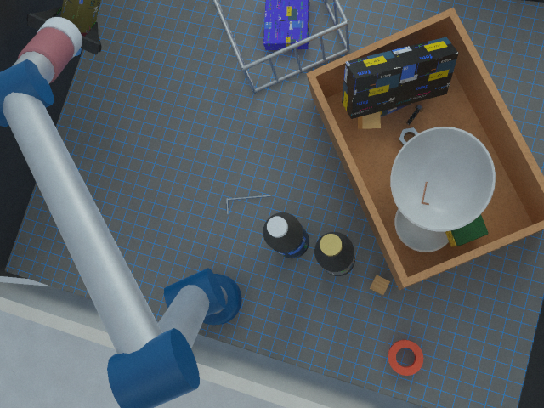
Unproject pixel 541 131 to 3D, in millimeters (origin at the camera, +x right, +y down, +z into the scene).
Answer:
(464, -125, 1035)

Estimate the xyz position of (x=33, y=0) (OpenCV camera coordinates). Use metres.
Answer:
(-0.404, -0.345, 1.016)

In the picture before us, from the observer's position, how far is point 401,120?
1.07 meters

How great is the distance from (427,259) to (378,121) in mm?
250

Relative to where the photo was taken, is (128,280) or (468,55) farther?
(468,55)

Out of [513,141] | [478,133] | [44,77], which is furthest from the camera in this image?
[478,133]

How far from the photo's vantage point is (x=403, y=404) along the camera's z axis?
1157 millimetres

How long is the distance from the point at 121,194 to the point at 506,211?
27.24 inches

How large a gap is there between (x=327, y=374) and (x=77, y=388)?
3.481 feet

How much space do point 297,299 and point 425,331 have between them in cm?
22.3

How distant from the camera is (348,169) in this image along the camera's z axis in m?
0.97

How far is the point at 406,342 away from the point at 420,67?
0.44 m

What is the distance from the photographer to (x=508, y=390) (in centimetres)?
97.1

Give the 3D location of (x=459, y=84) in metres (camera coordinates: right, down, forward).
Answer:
(0.334, -0.213, 1.068)

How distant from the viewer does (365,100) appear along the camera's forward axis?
94.4 centimetres

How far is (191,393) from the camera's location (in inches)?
68.51

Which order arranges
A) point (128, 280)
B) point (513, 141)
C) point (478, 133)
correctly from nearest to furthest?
1. point (128, 280)
2. point (513, 141)
3. point (478, 133)

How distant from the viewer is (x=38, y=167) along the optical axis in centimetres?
73.8

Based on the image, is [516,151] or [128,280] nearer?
[128,280]

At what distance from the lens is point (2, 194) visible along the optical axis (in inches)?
42.19

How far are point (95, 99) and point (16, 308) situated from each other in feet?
1.40

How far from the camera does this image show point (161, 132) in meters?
1.14
